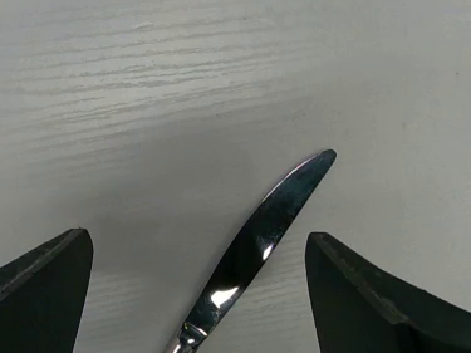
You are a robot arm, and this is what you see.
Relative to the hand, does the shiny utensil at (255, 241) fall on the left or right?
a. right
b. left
a.
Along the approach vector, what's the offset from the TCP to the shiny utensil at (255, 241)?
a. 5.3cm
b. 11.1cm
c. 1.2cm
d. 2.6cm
d.
